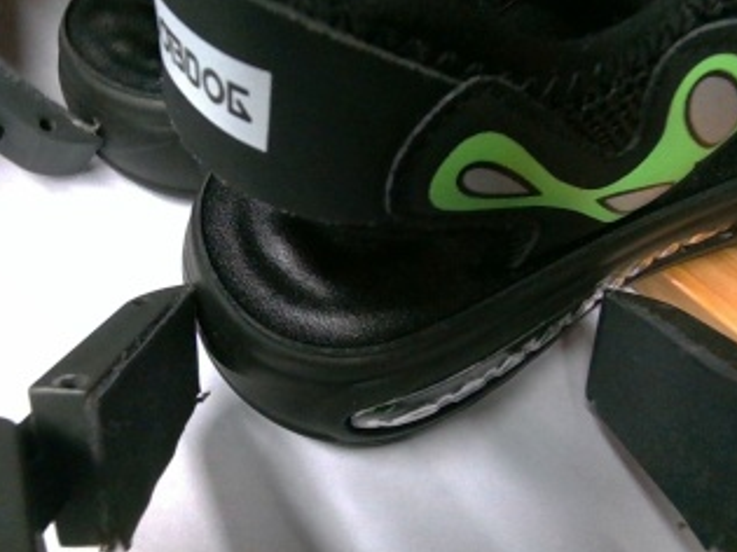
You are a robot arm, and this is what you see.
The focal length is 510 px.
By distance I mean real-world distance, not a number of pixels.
The segment joining point (583, 525) and point (405, 433) has a length of 38 mm.
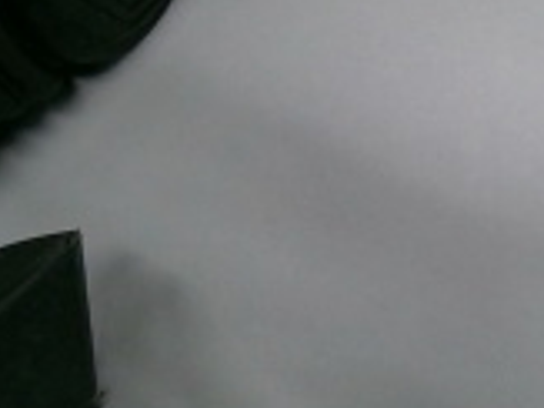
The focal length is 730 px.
The segment joining point (28, 21) and point (502, 289) has a length of 82 mm.
